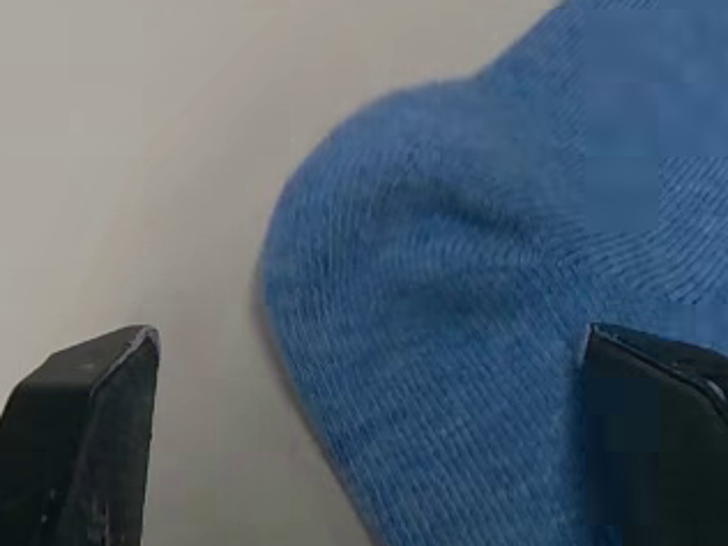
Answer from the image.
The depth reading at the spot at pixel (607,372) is 92 millimeters.
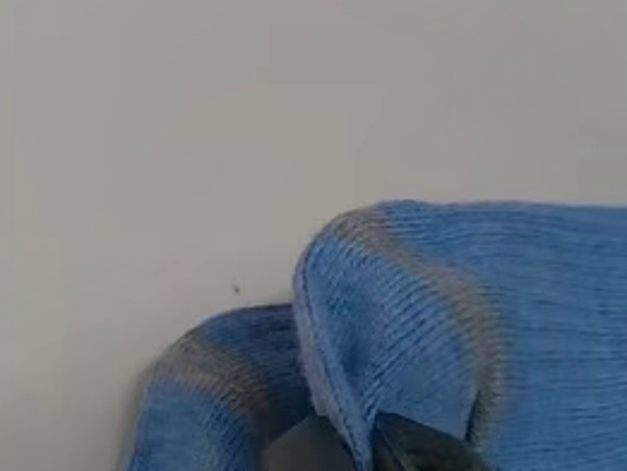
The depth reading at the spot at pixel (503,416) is 119 millimeters.
